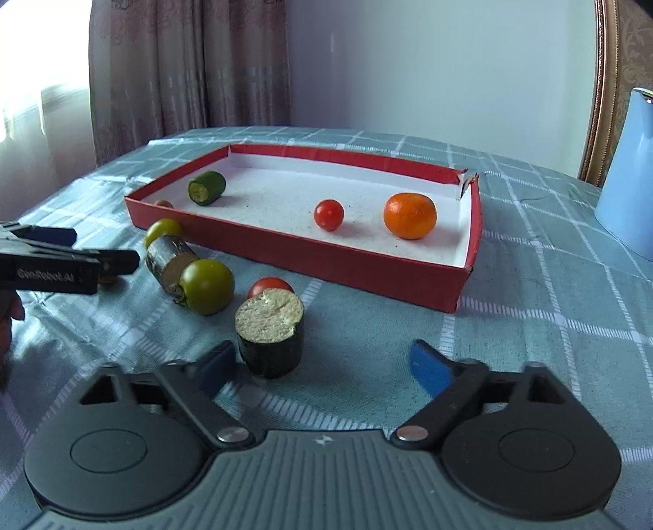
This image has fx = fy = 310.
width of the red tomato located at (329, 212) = 0.025 m
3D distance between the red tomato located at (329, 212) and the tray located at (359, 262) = 0.081 m
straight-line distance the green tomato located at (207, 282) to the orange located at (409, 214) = 0.158 m
